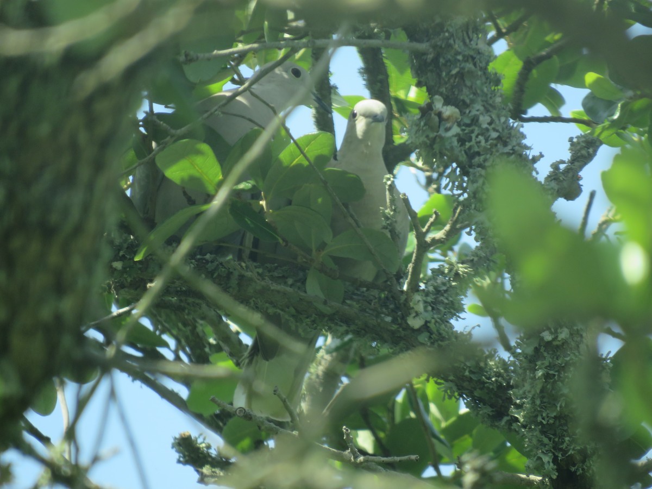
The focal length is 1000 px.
distance camera the thin twig at (218, 206)
[m]
~0.710 meters

